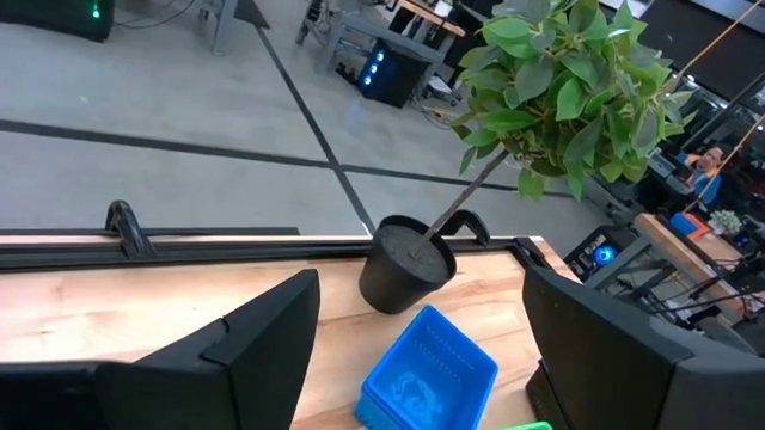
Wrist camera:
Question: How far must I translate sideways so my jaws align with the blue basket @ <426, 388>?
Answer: Probably 0.036 m to the right.

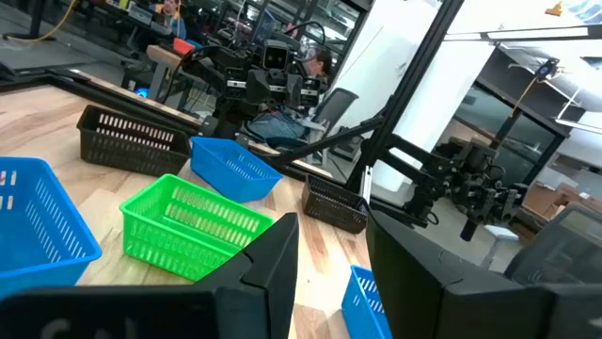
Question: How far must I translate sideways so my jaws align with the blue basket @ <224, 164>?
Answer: Probably 0.148 m to the left.

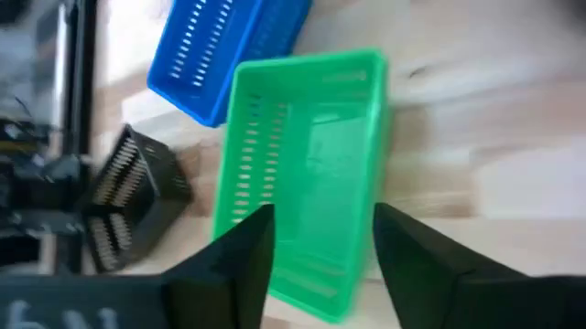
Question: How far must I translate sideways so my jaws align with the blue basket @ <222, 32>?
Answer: Probably 0.089 m to the left.

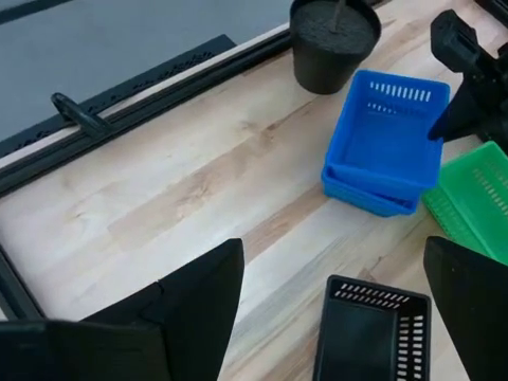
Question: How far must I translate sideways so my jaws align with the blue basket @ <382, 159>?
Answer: Probably 0.096 m to the right.

